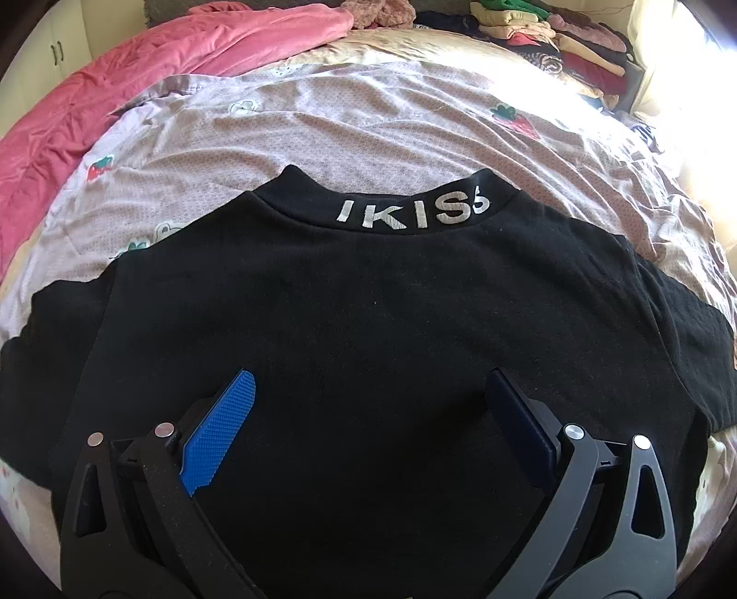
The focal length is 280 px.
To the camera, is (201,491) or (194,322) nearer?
(201,491)

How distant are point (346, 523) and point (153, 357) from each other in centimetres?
11.3

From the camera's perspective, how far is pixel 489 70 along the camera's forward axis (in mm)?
457

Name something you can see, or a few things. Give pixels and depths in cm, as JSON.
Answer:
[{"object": "black sweatshirt", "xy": [368, 322], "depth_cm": 12.0}, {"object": "bed", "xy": [368, 128], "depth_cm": 21.8}]

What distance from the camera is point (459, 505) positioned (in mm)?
84

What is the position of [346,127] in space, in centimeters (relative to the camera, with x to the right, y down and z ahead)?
(-1.8, -14.1, 21.0)

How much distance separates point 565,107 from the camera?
363 mm

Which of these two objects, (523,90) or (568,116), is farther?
(523,90)

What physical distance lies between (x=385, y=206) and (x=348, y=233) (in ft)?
0.09

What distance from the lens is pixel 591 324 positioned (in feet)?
0.40

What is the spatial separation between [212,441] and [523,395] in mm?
104

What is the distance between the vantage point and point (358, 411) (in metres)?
0.10

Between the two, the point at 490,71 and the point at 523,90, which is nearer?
the point at 523,90

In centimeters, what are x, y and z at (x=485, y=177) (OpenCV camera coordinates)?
(7.7, -7.7, 16.4)

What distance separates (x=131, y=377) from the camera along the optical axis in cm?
9.9

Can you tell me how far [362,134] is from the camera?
0.680ft

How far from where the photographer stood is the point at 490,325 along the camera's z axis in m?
0.12

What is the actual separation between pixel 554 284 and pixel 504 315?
42 mm
